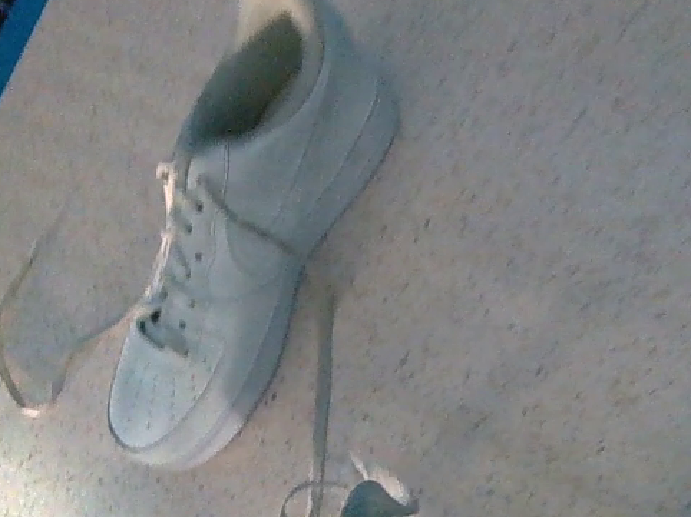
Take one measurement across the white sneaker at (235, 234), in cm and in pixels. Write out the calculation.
Actual size ≈ 26.2 cm
Endpoints: (130, 450), (340, 20)
Size in the image = √((340 - 130)² + (450 - 20)²) = 479 px
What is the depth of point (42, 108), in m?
0.488
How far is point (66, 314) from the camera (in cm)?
43.5
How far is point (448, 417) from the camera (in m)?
0.312
